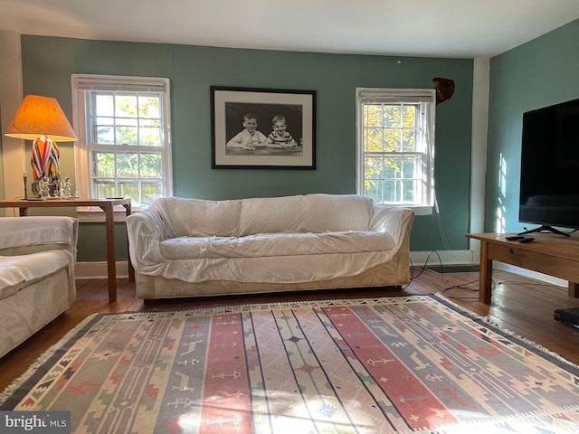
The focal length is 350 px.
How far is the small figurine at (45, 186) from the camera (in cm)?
274.6
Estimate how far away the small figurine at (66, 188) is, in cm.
297.5
